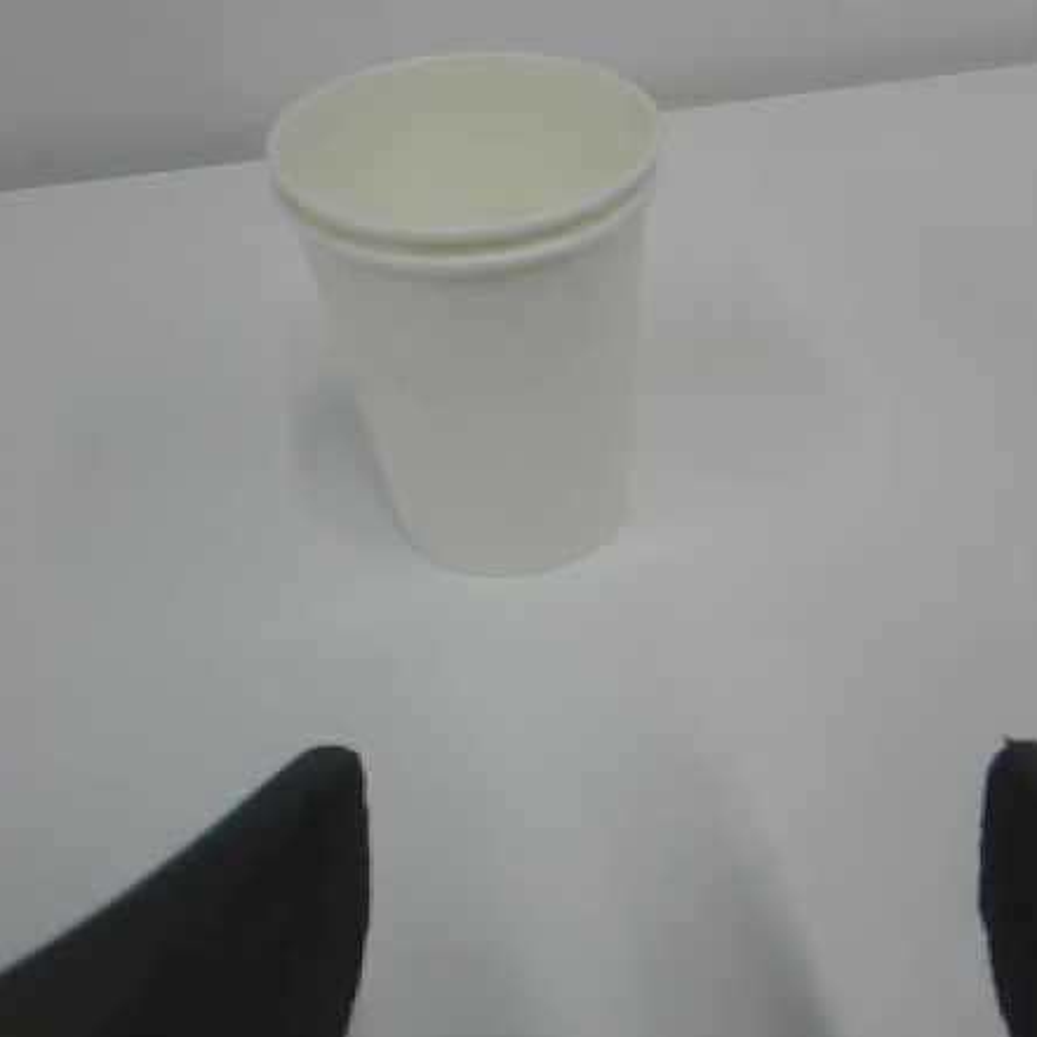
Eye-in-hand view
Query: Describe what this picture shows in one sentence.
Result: Two nested plain white paper cups stand on a white surface, with the dark tips of a gripper visible at the bottom corners.
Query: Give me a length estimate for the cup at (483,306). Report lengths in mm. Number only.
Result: 101
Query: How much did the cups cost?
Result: Can't tell from the photo.
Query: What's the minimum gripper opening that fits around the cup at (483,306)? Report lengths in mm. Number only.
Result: 58
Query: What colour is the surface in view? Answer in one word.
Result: White
